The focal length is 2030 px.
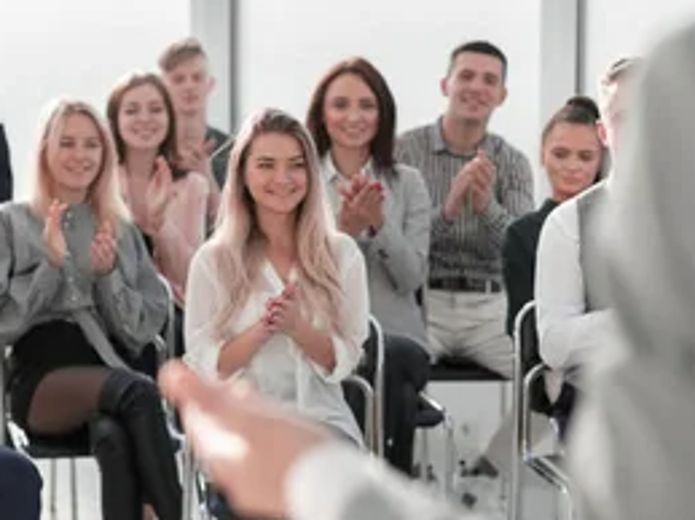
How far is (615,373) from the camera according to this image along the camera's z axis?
81 cm

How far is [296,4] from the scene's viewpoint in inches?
310

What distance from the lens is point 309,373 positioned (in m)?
4.32

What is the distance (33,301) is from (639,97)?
4.12 m

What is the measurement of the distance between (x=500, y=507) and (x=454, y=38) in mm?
1934

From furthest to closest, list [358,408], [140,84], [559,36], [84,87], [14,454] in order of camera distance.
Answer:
[84,87], [559,36], [140,84], [358,408], [14,454]

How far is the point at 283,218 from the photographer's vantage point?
4.46 metres

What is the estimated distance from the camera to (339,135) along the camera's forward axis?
5.58 m

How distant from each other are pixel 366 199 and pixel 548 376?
92 cm

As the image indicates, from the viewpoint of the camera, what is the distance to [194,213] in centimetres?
594

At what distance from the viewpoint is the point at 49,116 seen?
16.7 ft

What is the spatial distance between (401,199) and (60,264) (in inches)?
44.8

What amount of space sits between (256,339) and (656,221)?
3486 millimetres

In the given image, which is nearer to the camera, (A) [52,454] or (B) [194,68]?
(A) [52,454]

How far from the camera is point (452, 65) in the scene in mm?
6224

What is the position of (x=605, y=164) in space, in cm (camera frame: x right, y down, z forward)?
(81, -30, 644)

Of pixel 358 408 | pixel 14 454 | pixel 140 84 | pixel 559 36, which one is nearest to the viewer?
pixel 14 454

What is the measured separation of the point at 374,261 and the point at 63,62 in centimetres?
344

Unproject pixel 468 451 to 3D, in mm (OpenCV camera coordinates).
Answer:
(404, 642, 6811)

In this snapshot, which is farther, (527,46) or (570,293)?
(527,46)

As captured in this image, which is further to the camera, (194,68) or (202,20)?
(202,20)

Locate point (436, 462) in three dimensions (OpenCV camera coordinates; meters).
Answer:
(0.30, 0.69, 6.89)

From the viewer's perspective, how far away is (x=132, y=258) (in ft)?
16.4
